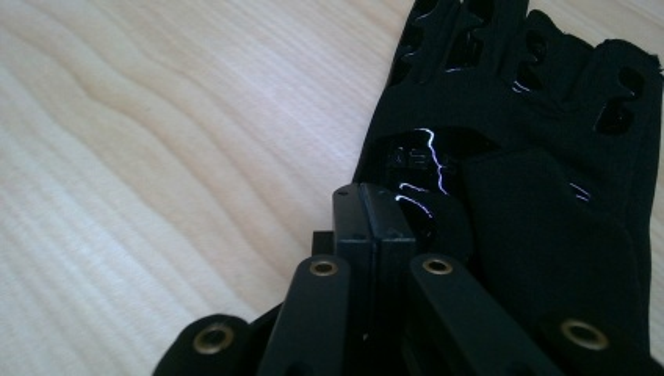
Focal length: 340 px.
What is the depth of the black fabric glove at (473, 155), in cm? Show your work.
Real size ≈ 9.0 cm
Edges: (367, 138), (653, 185)
Apparent size = √((653 − 367)² + (185 − 138)²) = 290 px
Depth = focal length × real size / apparent size = 340 × 9.0 / 290 = 10.6 cm
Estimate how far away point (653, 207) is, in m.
0.110
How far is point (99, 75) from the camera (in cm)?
13.8
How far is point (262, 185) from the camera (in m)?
0.124
